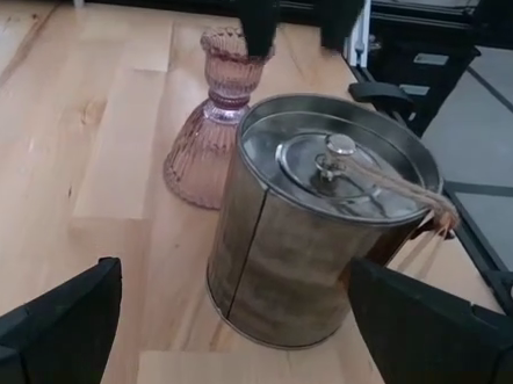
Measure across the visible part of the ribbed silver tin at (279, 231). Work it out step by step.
Physical size ≈ 11.2 cm
Edge pixels: (210, 292), (401, 126)
Size in pixels = sqrt((401 - 210)^2 + (292 - 126)^2) = 253 px
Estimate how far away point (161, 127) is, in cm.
29.2
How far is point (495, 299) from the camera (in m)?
0.21
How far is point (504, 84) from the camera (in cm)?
249.1
